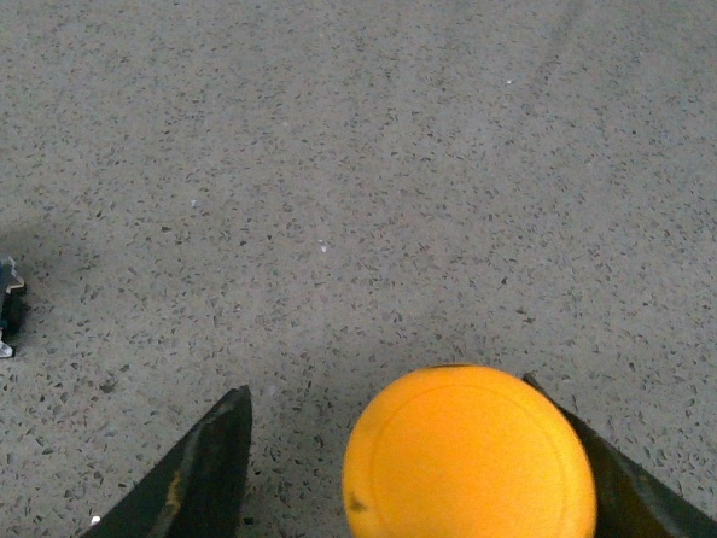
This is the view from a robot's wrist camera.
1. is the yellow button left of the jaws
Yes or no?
no
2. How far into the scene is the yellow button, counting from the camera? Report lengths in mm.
I'd say 69 mm.
